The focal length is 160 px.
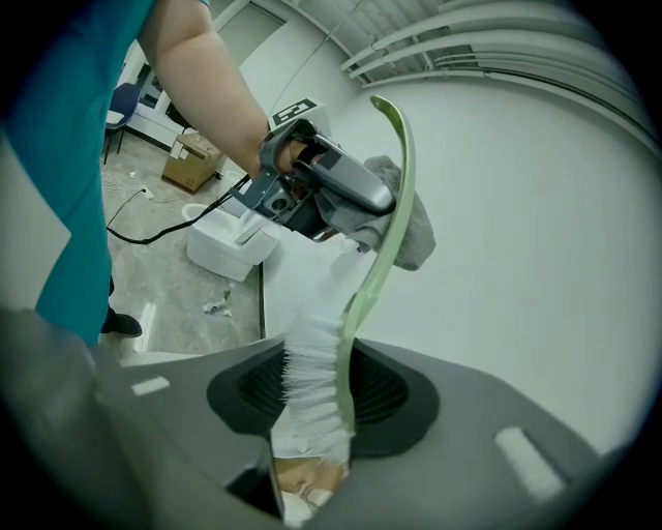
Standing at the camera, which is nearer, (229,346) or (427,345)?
(427,345)

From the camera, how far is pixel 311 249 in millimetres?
1052

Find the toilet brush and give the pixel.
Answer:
(364, 285)

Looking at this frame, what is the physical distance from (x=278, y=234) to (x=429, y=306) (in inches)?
40.73

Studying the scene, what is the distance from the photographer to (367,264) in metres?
0.722

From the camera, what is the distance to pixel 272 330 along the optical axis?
1033mm

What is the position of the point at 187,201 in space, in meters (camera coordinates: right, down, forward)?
(-1.534, -0.652, 1.344)

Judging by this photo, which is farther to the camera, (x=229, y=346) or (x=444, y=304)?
(x=229, y=346)

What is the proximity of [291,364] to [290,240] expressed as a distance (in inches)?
50.25

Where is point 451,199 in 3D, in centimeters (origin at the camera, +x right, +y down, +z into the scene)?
(50.3, -23.9, 49.3)

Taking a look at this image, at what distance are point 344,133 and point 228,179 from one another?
58.87 inches

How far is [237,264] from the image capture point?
1.160m

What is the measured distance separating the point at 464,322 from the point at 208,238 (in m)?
1.411

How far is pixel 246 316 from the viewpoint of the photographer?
1.116 meters

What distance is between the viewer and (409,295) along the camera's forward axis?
1.731 feet

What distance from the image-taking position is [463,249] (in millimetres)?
421

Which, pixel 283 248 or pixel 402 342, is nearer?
pixel 402 342

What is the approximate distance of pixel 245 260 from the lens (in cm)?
114.6
